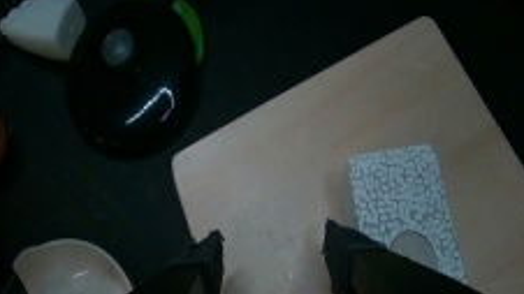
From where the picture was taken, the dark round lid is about 29cm away.
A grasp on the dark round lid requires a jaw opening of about 11cm.
